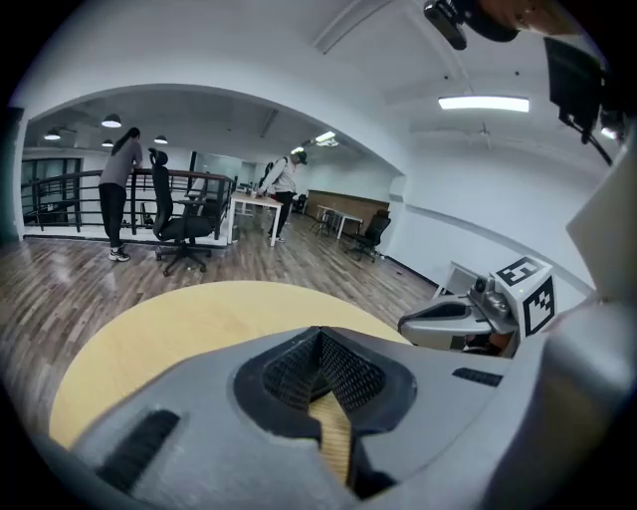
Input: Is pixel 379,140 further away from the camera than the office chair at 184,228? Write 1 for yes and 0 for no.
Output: 1
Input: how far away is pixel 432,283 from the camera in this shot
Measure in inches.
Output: 110.8 in.
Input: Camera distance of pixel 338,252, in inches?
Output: 126.0 in.
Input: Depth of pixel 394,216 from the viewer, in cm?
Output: 349.6 cm.
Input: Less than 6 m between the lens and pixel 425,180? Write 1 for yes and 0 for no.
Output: 1
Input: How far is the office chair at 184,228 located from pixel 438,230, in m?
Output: 4.110 m.
